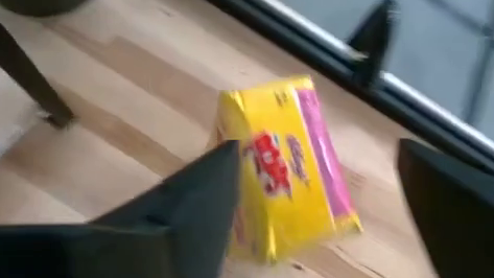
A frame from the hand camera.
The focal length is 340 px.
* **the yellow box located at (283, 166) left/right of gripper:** left
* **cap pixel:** no cap visible
